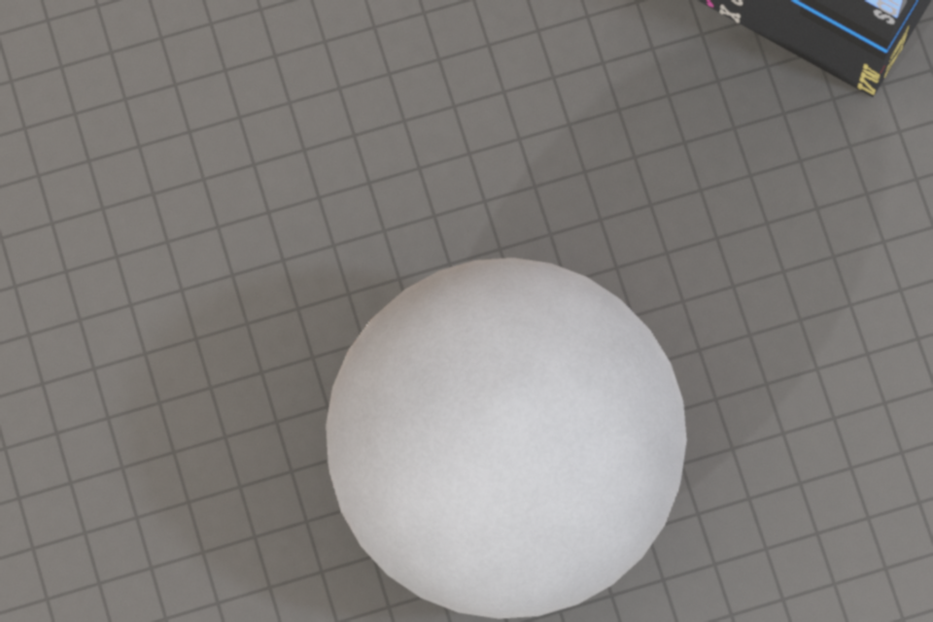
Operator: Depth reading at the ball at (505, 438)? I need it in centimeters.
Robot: Around 65.3cm
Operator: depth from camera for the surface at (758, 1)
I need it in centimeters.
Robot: Around 72.7cm
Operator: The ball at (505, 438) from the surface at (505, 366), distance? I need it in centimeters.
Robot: Around 1.3cm
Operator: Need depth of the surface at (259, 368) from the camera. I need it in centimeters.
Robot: Around 72.5cm
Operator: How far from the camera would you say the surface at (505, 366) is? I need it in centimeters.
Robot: Around 65.6cm
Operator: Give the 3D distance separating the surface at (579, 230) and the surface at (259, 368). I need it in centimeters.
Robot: Around 6.9cm
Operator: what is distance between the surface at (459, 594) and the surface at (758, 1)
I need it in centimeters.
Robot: Around 13.9cm
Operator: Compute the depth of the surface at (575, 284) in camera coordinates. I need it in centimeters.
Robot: Around 67.4cm
